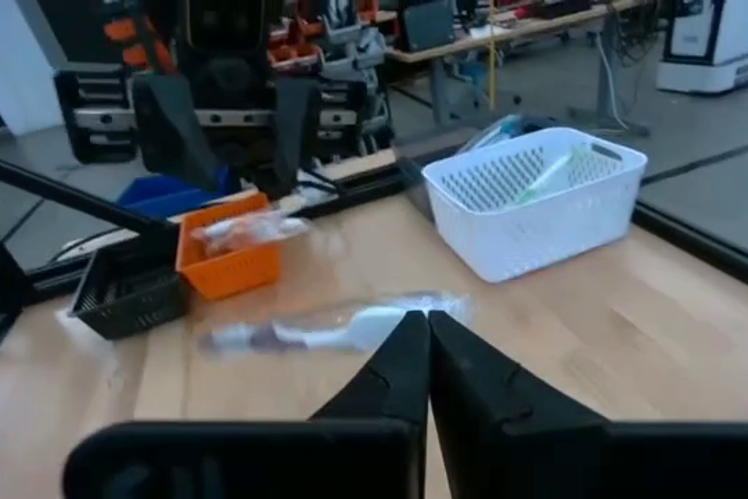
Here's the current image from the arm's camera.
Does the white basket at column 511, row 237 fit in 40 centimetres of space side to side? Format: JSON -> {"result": true}
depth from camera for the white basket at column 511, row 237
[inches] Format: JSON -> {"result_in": 16.3}
